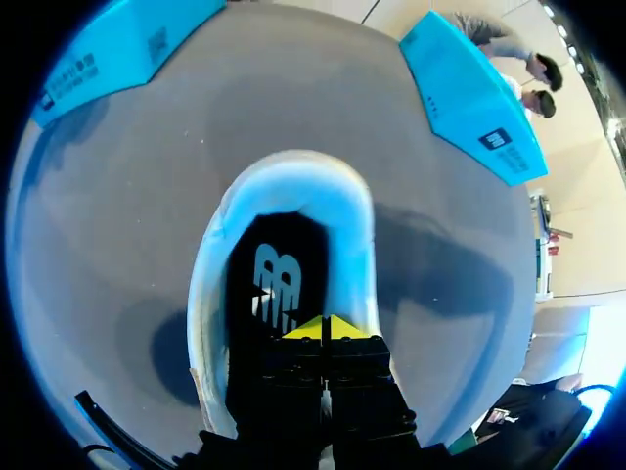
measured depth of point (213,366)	72 millimetres.
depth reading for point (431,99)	246 millimetres.
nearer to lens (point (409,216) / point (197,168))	Point (197,168).
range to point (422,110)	262 millimetres.
